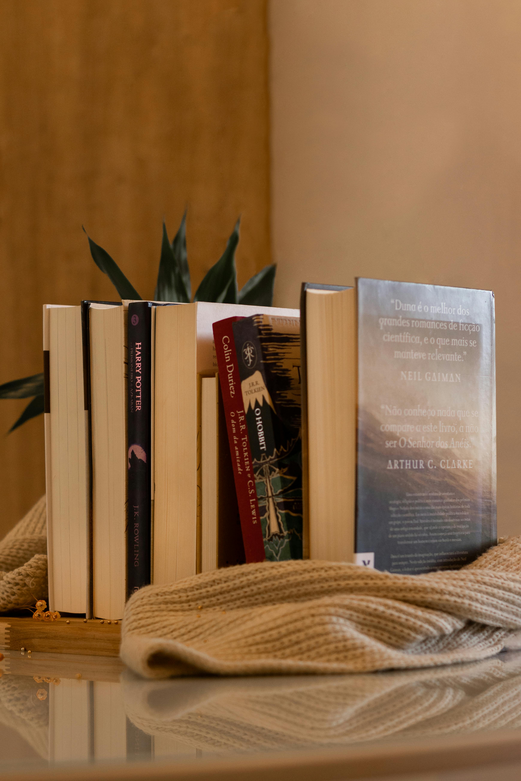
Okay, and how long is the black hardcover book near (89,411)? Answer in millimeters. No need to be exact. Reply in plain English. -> Physically, the black hardcover book near (89,411) is about 249mm in length.
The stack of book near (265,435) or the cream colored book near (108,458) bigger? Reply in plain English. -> By real-world size, the winner out of the stack of book near (265,435) and the cream colored book near (108,458) is the stack of book.
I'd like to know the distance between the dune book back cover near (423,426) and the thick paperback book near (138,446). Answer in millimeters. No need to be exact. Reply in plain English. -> The direct distance between the dune book back cover near (423,426) and the thick paperback book near (138,446) works out to 217mm.
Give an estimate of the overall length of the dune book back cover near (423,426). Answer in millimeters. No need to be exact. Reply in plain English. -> In the real world, the longest dimension of the dune book back cover near (423,426) is about 199mm.
